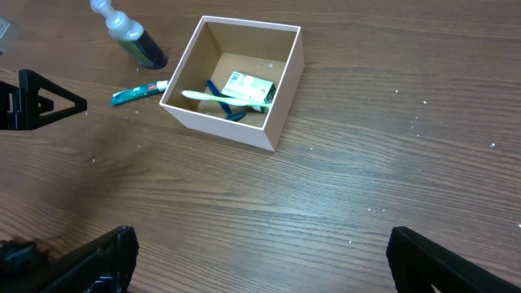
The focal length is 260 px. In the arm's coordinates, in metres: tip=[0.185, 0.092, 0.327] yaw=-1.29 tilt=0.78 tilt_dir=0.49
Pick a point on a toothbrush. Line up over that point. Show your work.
Toothbrush: pixel (194, 94)
Going straight down, the gripper lands at: (302, 238)
Gap right in the image ≈ -0.178 m
Gap up in the image ≈ 0.242 m
Image right, in the arm's axes = (cos(yaw), sin(yaw)) = (cos(-1.29), sin(-1.29)) = (0.277, -0.961)
Image up, in the arm's axes = (-sin(yaw), cos(yaw)) = (0.961, 0.277)
Move = gap right × image right + gap up × image up = -0.178 × (0.277, -0.961) + 0.242 × (0.961, 0.277) = (0.183, 0.238) m
Target = tip + move = (0.185, 0.092) + (0.183, 0.238) = (0.368, 0.330) m
Distance to move = √(0.183² + 0.238²) = 0.300 m
Lined up already (within 0.02 m)? 0.300 ≥ 0.02, so no
